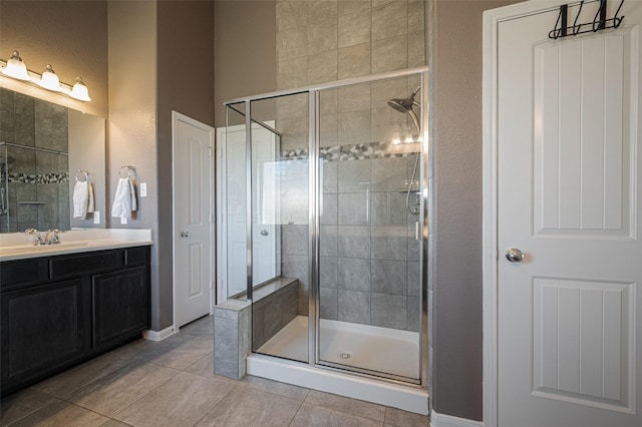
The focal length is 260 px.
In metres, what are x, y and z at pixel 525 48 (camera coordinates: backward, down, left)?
(-1.20, -0.78, -0.96)

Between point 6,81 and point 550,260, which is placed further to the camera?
point 6,81

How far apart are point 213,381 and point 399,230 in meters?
1.84

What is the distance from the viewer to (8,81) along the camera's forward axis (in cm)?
192

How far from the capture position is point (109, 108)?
2553mm

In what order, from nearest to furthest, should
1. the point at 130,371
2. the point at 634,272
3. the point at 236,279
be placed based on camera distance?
the point at 634,272 < the point at 130,371 < the point at 236,279

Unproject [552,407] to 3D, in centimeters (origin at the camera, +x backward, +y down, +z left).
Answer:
(-119, 91, -108)

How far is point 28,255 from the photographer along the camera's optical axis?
1611 millimetres

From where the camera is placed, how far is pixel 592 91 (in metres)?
1.12

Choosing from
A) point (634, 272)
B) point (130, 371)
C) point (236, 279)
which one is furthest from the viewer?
point (236, 279)

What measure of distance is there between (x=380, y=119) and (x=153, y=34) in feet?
7.39

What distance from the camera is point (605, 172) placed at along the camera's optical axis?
3.65 feet

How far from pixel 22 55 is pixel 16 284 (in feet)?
5.83

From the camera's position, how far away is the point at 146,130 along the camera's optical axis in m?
2.40

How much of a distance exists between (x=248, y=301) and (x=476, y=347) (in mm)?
1507

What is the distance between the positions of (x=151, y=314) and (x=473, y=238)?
8.95ft

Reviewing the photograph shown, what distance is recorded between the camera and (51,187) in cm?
220

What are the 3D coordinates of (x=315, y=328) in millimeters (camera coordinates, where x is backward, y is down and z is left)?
(-1883, 847, 41)

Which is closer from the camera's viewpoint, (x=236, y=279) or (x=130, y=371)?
(x=130, y=371)

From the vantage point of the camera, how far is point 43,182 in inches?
84.5

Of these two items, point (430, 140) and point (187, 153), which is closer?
point (430, 140)

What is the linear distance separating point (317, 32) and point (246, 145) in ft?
5.10

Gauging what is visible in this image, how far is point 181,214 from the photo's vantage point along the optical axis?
8.64 feet
